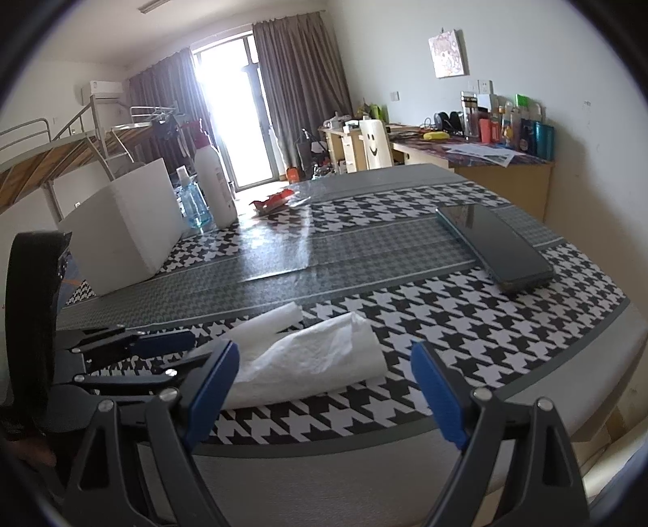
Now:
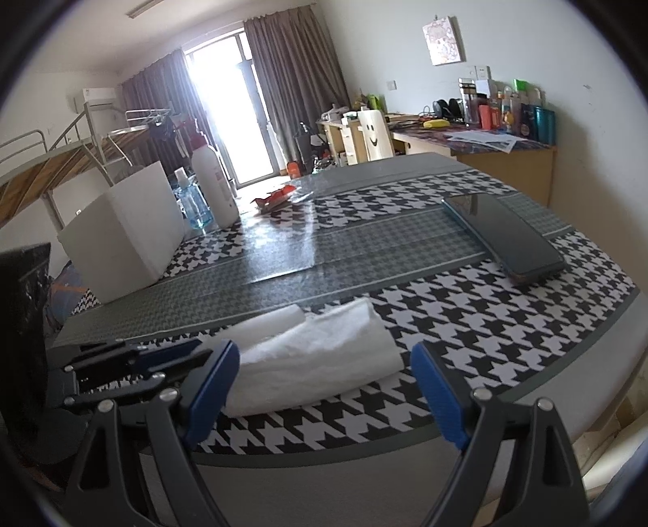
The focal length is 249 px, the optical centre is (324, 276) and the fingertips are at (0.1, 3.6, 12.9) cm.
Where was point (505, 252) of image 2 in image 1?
[495, 261]
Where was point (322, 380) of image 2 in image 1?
[310, 379]
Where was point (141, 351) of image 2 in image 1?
[141, 336]
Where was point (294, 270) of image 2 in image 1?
[288, 270]
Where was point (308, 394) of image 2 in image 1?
[295, 392]
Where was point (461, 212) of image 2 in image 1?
[454, 222]
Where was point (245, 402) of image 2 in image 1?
[234, 397]
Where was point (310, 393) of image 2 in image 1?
[296, 391]
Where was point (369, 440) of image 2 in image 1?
[353, 433]
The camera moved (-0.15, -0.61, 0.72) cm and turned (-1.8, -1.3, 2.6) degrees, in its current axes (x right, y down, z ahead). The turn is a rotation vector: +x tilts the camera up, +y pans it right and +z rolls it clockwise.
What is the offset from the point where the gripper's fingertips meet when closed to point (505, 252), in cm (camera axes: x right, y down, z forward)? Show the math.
Match in image 1: (495, 261)
Lens distortion: too large to triangulate
Depth by eye ≈ 17.7 cm
Right of the camera ≈ 16.0 cm
Down from the camera ≈ -2.1 cm
From the fingertips = (right, down, depth) - fingertips = (16.0, -2.1, 17.7) - (0.1, 3.6, 12.9) = (15.9, -5.7, 4.8) cm
Would closing now pinch that exact spot? no
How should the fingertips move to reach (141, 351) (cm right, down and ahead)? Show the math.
Match in image 1: (141, 336)
Lens distortion: too large to triangulate
Depth by eye ≈ 13.2 cm
Right of the camera ≈ -12.6 cm
Down from the camera ≈ 5.2 cm
From the fingertips = (right, down, depth) - fingertips = (-12.6, 5.2, 13.2) - (0.1, 3.6, 12.9) = (-12.7, 1.6, 0.3) cm
Would closing now pinch that exact spot? no
